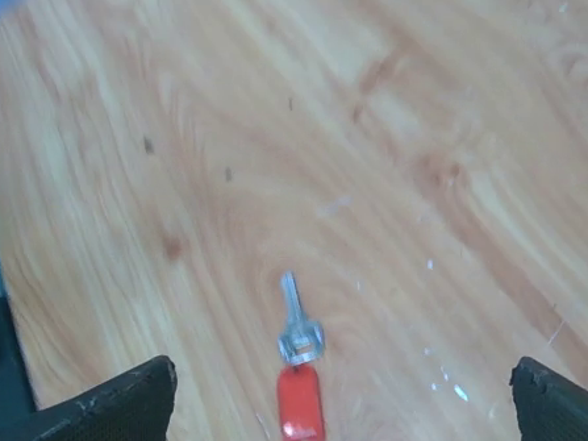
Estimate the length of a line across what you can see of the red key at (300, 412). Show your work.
Physical span ≈ 2.1 cm
Edges: (279, 415), (321, 410)
Apparent span = sqrt((321 - 279)^2 + (415 - 410)^2) = 42 px
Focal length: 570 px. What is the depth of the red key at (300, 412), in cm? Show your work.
Distance from the camera = focal length * physical span / apparent span = 570 * 2.1 / 42 = 28.5 cm
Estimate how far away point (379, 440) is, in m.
0.272
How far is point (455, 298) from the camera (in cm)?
28.9
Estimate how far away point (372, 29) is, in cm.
37.5
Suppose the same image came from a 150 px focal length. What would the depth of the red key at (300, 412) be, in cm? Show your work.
Distance from the camera = focal length * physical span / apparent span = 150 * 2.1 / 42 = 7.5 cm
